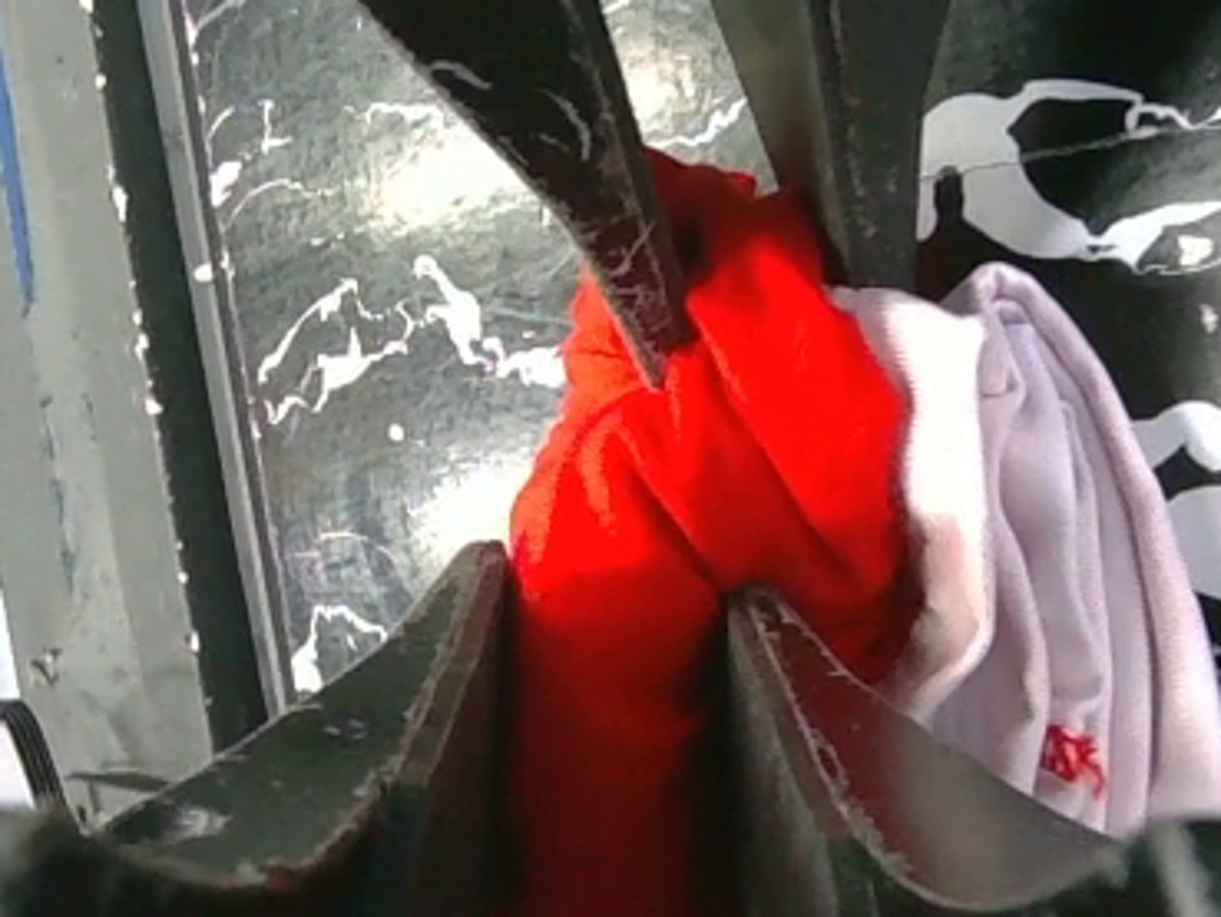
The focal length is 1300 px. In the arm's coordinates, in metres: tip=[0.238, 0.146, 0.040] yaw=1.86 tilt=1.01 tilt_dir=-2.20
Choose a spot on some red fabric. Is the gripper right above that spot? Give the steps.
Red fabric: at (713, 484)
Going straight down, the gripper lands at: (803, 551)
Gap right in the picture ≈ 0.021 m, after correcting for the viewing angle (in raw pixels, the point is left of the landing spot)
Gap up in the picture ≈ 0.017 m
Picture right, in the arm's axes = (cos(yaw), sin(yaw)) = (cos(1.86), sin(1.86)) = (-0.285, 0.958)
Picture up, in the arm's axes = (-sin(yaw), cos(yaw)) = (-0.958, -0.285)
Move = gap right * picture right + gap up * picture up = 0.021 * (-0.285, 0.958) + 0.017 * (-0.958, -0.285) = (-0.022, 0.015) m
Goal = tip + move = (0.238, 0.146) + (-0.022, 0.015) = (0.216, 0.161) m
Length of the move = sqrt((-0.022)^2 + 0.015^2) = 0.027 m
Lined up (within 0.02 m)? 0.027 >= 0.02, so no
